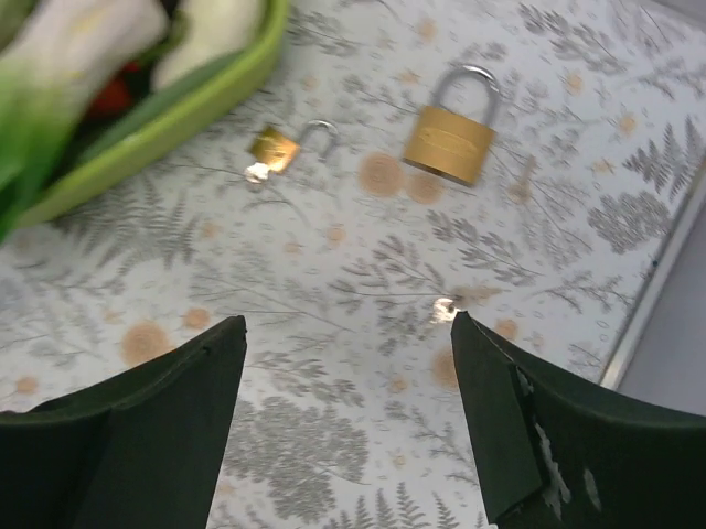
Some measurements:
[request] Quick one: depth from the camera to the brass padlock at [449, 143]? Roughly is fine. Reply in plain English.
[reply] About 14 inches.
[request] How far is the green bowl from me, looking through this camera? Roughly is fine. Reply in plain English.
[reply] 13 inches.
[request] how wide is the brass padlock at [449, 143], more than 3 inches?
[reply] no
